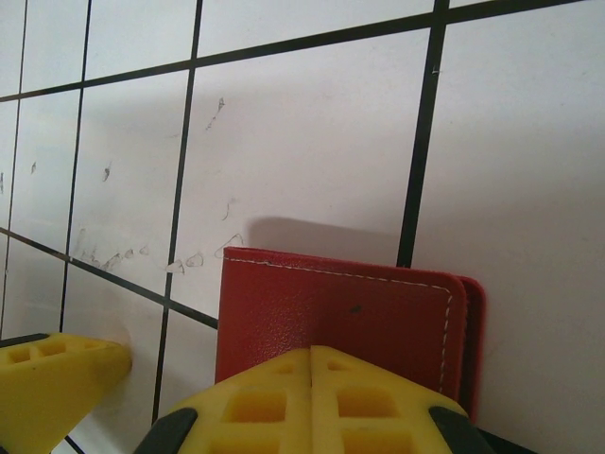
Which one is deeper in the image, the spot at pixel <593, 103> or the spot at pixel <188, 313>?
The spot at pixel <188, 313>
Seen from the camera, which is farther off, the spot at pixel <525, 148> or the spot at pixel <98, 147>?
The spot at pixel <98, 147>
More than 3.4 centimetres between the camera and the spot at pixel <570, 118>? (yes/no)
Yes
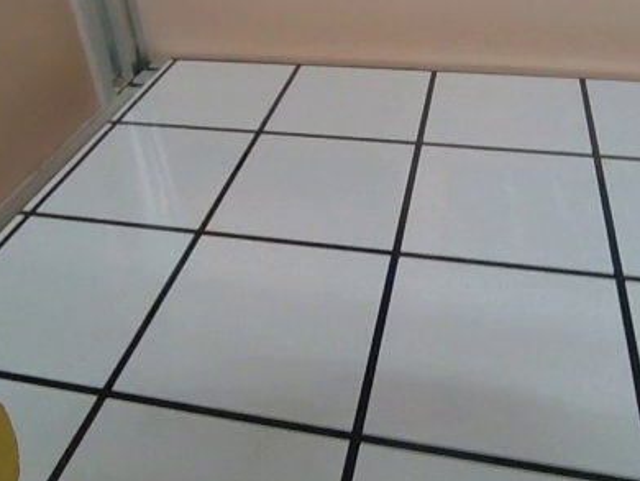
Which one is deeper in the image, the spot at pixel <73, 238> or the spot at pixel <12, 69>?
The spot at pixel <12, 69>
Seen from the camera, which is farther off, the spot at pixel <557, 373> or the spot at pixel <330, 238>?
The spot at pixel <330, 238>
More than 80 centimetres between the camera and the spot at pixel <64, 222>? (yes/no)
No
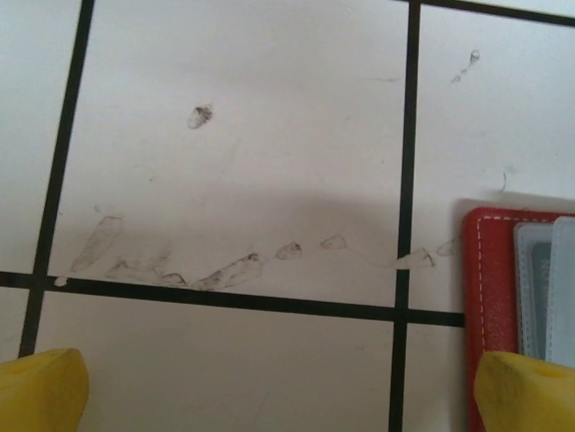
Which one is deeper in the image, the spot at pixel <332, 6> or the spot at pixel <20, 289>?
The spot at pixel <332, 6>
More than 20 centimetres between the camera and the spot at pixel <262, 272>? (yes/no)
No
